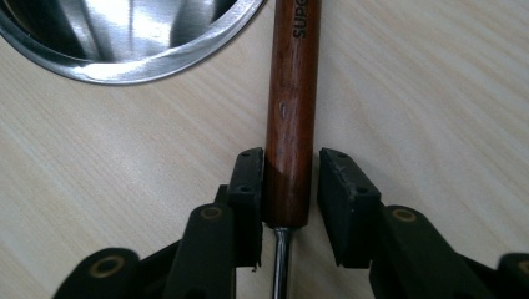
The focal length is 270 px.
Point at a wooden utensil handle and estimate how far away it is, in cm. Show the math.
Pixel: (291, 117)
Edges: (266, 147), (312, 150)
Size in the image = sqrt((312 - 266)^2 + (150 - 147)^2) = 46 px
Real size: about 1.5 cm
Distance = focal length * real size / size in the image = 270 * 1.5 / 46 = 8.8 cm
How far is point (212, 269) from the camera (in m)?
0.05
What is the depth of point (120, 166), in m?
0.12
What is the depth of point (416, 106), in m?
0.12
